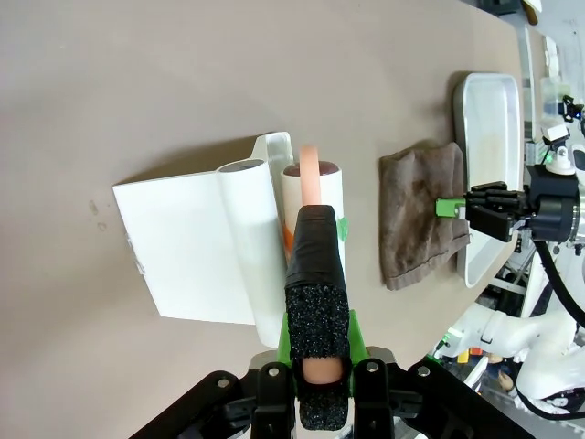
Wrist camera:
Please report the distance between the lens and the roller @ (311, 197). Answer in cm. The roller @ (311, 197) sits about 16.8cm away.
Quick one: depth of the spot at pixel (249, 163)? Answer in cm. Roughly 15.8cm.
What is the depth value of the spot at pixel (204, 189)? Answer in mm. Approximately 173mm.
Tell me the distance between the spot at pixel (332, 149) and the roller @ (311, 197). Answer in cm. Roughly 14.3cm.
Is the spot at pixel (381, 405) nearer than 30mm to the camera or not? no
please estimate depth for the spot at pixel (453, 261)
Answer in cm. The spot at pixel (453, 261) sits about 51.5cm away.
